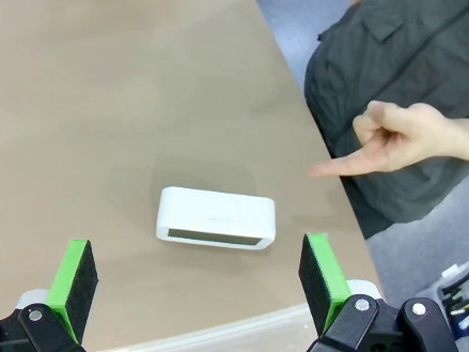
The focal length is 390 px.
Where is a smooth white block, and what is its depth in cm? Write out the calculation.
Location: (215, 217)
Endpoints: (158, 212), (275, 225)
Span in pixels = √((275 − 158)² + (225 − 212)²) = 118 px
Actual span ≈ 13.3 cm
Distance = focal length × actual span ÷ span in pixels = 390 × 13.3 ÷ 118 = 44.0 cm
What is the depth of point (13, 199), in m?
0.479
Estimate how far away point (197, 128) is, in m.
0.559
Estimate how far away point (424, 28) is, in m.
0.457
